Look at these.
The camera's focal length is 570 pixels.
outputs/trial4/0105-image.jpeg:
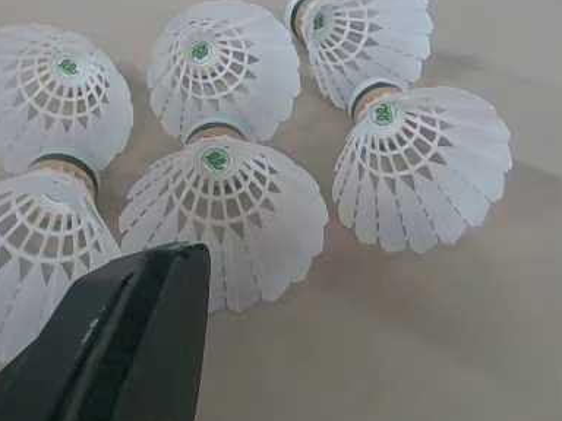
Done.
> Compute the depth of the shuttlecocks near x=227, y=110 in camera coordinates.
24.3 centimeters
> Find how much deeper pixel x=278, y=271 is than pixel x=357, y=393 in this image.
2.7 centimeters
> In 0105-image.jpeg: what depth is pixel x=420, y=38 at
25.0 centimeters
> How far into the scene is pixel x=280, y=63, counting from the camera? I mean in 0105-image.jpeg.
24.3 centimeters
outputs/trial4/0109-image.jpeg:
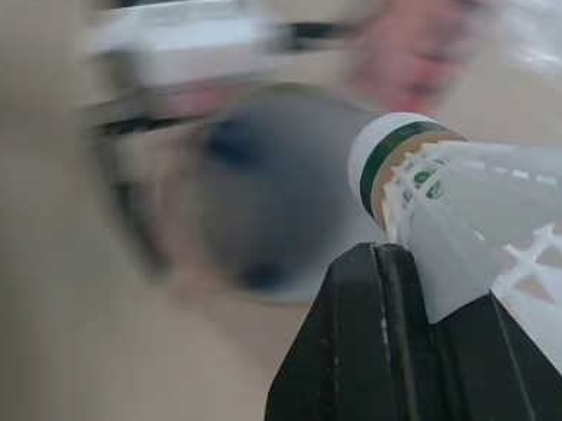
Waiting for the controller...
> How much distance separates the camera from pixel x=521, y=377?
5.9 centimeters
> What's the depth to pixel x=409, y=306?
6.8 centimeters
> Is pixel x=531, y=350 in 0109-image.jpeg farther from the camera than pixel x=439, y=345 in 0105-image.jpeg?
no
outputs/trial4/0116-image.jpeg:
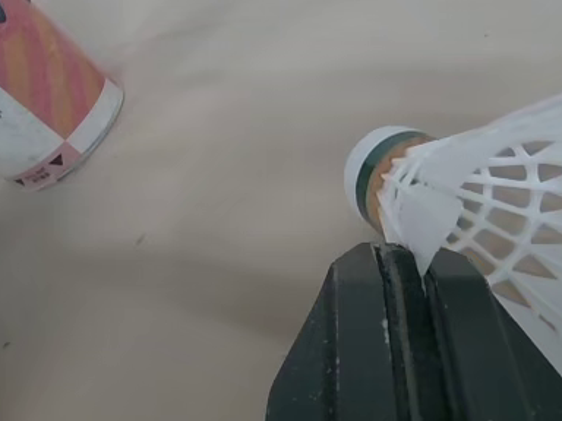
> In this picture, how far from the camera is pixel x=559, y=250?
10.8 centimeters
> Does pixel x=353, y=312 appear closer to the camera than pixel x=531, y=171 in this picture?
yes
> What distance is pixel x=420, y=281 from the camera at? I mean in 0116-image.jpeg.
8.3 centimeters
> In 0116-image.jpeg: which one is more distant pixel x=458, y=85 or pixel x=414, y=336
pixel x=458, y=85
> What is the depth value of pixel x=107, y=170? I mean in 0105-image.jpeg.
25.1 centimeters
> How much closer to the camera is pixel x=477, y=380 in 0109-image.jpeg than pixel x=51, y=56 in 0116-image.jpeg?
18.5 centimeters
